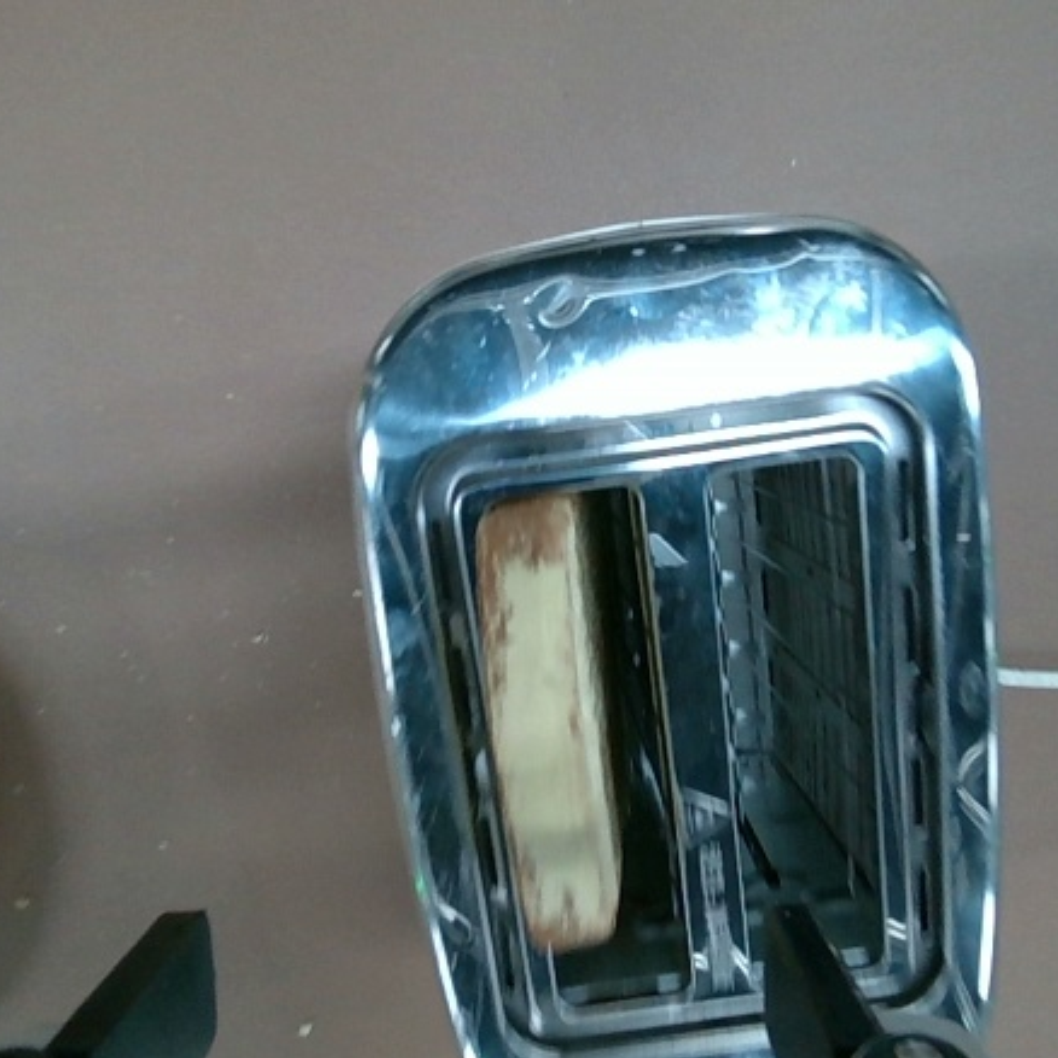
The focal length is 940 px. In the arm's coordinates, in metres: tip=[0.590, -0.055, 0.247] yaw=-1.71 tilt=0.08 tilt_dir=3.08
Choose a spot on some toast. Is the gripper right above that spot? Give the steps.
Toast: at (551, 716)
Going straight down, the gripper lands at: (503, 774)
Error right in the picture ≈ 0.012 m
Error up in the picture ≈ 0.014 m
Picture right, in the arm's axes = (cos(yaw), sin(yaw)) = (cos(-1.71), sin(-1.71)) = (-0.139, -0.990)
Picture up, in the arm's axes = (-sin(yaw), cos(yaw)) = (0.990, -0.139)
Move = error right * picture right + error up * picture up = 0.012 * (-0.139, -0.990) + 0.014 * (0.990, -0.139) = (0.012, -0.014) m
Goal = tip + move = (0.590, -0.055) + (0.012, -0.014) = (0.602, -0.069) m
Length of the move = sqrt(0.012^2 + (-0.014)^2) = 0.018 m
Lined up (within 0.02 m)? 0.018 < 0.02, so yes
